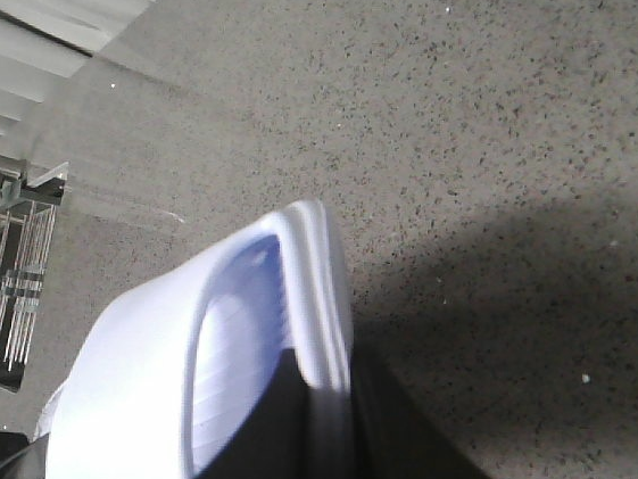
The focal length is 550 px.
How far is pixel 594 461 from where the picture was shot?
0.21 meters

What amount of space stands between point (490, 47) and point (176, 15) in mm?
470

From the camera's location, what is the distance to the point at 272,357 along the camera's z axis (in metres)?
0.16

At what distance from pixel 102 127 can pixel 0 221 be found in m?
0.57

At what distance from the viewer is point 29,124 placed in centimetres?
112.3

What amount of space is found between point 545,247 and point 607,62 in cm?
8.6

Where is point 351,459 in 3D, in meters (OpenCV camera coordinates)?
(0.004, 0.029, 0.074)

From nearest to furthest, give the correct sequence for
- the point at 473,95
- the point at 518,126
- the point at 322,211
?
1. the point at 322,211
2. the point at 518,126
3. the point at 473,95

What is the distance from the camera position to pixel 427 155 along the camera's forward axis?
1.026 ft

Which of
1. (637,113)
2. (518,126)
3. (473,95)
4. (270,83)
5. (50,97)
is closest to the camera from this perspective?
(637,113)

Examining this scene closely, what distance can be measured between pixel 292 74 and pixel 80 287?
1.368ft

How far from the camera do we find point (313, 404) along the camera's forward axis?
9.1 cm

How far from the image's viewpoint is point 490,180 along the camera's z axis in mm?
277

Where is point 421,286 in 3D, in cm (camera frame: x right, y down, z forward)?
(5.4, 2.5, 29.4)

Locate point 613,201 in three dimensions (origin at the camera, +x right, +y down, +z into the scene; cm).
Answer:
(12.2, -1.6, 22.9)

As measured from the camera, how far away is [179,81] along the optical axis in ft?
1.99

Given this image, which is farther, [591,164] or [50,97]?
[50,97]

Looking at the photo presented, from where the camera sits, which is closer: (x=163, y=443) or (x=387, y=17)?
(x=163, y=443)

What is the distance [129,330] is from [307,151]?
0.850 ft

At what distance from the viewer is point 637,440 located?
203 millimetres

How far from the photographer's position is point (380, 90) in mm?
355

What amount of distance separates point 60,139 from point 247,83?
1.827 ft

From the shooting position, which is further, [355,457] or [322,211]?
[322,211]
